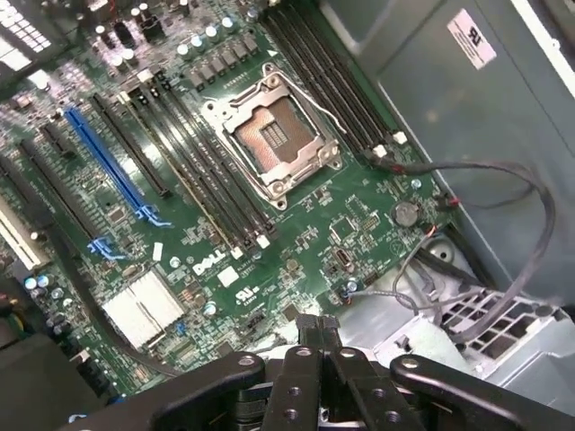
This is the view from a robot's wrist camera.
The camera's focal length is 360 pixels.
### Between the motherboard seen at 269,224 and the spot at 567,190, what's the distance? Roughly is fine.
Roughly 18 cm

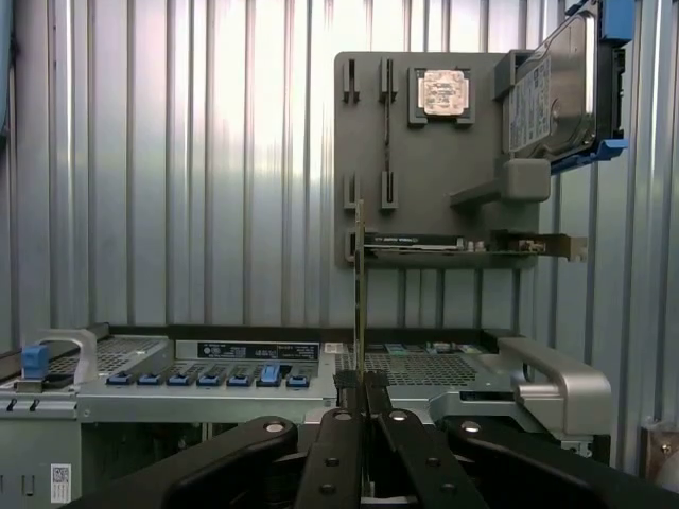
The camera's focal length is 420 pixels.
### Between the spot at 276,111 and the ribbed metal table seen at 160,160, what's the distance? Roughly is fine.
Roughly 13 cm

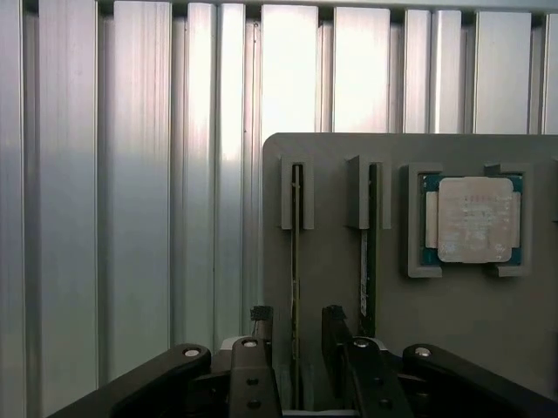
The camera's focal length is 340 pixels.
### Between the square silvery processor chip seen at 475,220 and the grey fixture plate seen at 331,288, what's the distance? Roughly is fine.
Roughly 8 cm

